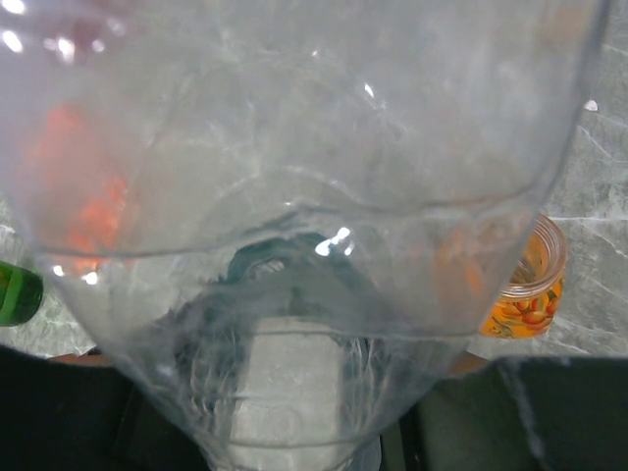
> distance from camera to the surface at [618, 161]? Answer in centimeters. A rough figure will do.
26 centimeters
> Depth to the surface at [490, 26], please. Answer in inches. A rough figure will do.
13 inches
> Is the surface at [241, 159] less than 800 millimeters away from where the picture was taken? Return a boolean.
true
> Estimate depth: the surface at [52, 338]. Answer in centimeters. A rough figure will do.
38 centimeters
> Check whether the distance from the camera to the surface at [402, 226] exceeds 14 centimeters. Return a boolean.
true
